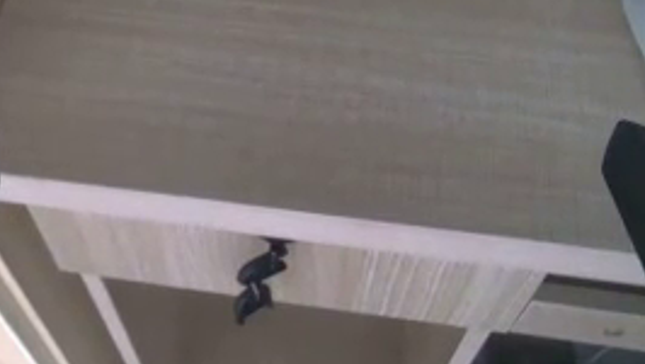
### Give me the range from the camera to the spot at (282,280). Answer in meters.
Approximately 0.470 meters.

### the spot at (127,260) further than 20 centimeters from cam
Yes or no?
Yes.

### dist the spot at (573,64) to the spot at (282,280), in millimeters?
198 millimeters or so.

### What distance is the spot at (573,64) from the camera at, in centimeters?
Somewhere near 43.7 centimeters.

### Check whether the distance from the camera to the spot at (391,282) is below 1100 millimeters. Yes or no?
Yes.

